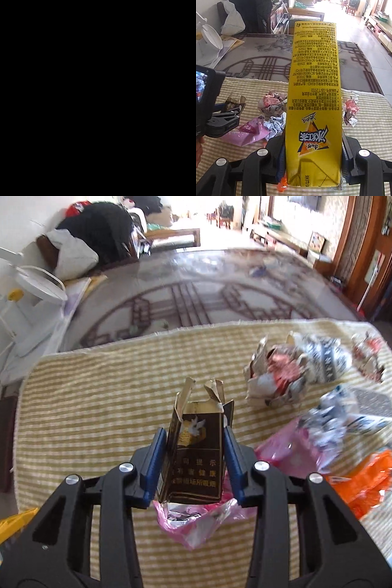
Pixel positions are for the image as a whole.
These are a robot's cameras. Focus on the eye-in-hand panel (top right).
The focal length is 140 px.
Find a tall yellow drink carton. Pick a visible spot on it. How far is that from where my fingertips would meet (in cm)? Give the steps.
Where the fingertips would meet: at (313, 130), depth ≈ 12.9 cm
Tall yellow drink carton: at (314, 98), depth ≈ 9.4 cm
Forward = object depth − fingertip depth = 9.4 − 12.9 = -3.5 cm
Right of the fingertips ≈ 0.0 cm
Down from the fingertips ≈ -3.2 cm
Straight-line distance = √(forward² + right² + down²) = √((-3.5)² + 0.0² + (-3.2)²) = 4.7 cm
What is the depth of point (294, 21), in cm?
185.4
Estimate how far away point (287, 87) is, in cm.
45.7
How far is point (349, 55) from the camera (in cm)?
66.7
